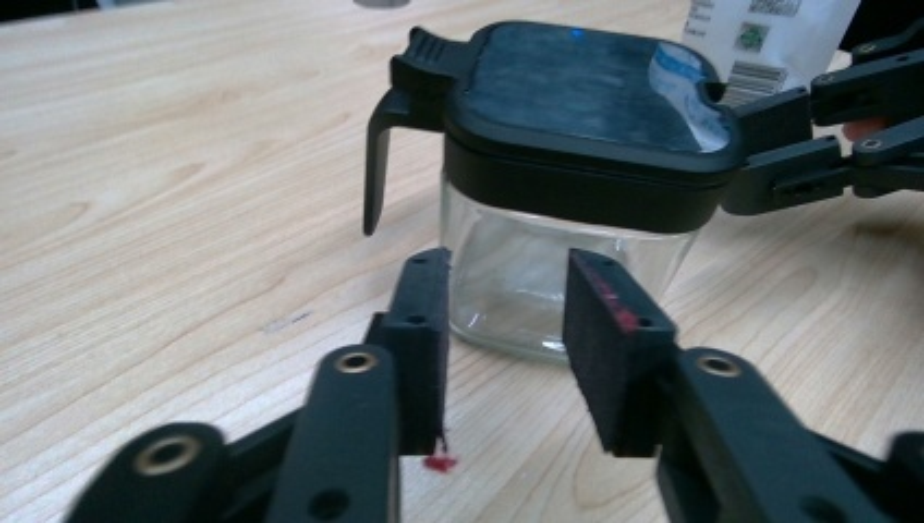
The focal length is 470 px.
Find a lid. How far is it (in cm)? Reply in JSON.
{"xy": [591, 136], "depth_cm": 11.1}
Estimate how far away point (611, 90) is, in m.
0.125
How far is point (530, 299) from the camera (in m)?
0.144
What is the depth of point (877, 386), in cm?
16.8
